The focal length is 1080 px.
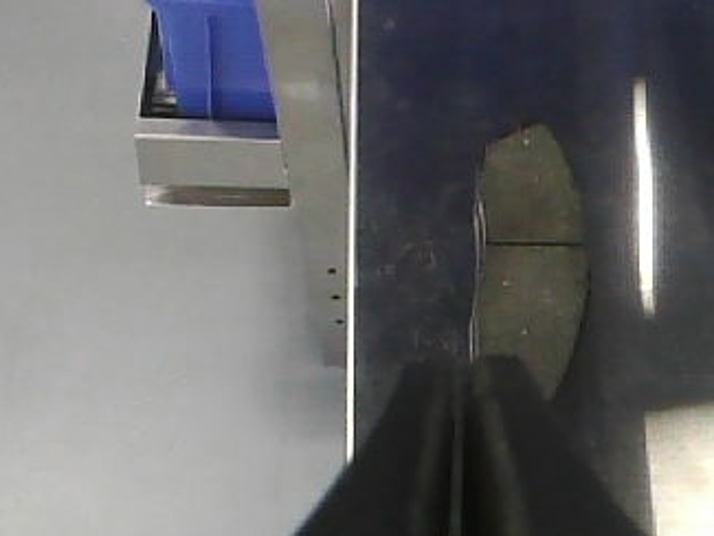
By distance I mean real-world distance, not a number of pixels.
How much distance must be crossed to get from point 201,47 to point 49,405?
0.475m

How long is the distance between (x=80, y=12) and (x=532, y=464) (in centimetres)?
145.3

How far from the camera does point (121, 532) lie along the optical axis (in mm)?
1092

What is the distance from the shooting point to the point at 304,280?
1199 mm

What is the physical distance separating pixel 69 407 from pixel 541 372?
91.7 cm

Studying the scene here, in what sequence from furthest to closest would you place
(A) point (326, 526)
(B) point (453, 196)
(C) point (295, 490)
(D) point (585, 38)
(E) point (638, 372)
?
(C) point (295, 490), (D) point (585, 38), (B) point (453, 196), (E) point (638, 372), (A) point (326, 526)

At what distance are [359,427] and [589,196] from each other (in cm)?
11.1

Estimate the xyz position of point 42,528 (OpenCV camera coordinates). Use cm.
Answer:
(-29.5, 24.4, 110.2)

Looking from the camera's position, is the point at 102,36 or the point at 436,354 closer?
the point at 436,354

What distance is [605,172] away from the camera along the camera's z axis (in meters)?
0.358

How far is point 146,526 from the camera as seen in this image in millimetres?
1092

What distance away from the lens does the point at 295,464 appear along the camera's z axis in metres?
1.102

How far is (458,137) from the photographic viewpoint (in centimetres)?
37.0

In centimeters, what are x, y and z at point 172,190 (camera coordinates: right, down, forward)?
(-16.4, -7.0, 98.3)

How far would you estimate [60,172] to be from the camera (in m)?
1.310

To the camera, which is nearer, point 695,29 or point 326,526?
point 326,526

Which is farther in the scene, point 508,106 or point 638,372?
point 508,106

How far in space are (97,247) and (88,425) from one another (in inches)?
8.35

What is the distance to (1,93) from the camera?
137.9cm

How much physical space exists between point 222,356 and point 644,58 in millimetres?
837

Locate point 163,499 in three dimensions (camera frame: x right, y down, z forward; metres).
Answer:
(-0.184, 0.221, 1.103)

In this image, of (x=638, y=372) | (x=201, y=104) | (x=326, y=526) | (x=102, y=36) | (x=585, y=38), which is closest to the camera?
(x=326, y=526)

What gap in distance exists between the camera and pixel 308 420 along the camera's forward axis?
112.1 cm
